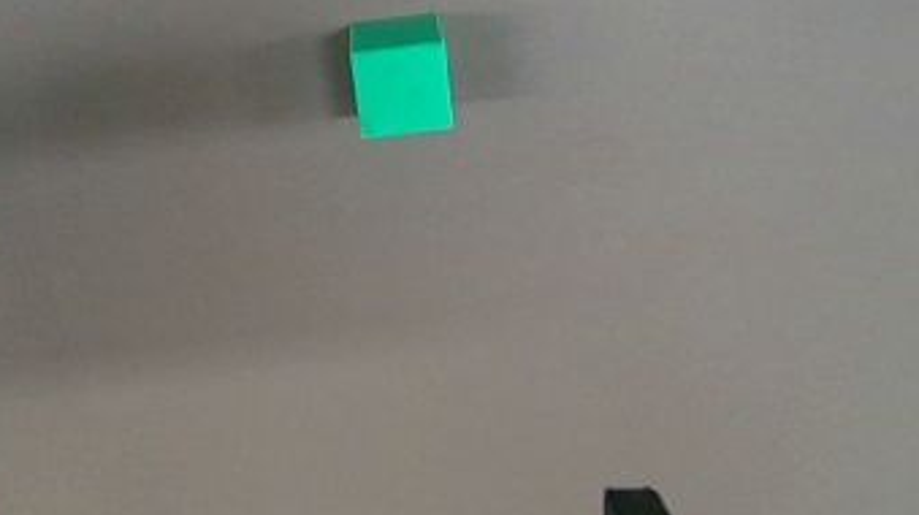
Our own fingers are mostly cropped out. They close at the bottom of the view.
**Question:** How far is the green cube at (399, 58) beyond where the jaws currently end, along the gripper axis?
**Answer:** approx. 224 millimetres

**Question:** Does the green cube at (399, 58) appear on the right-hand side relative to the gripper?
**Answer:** yes

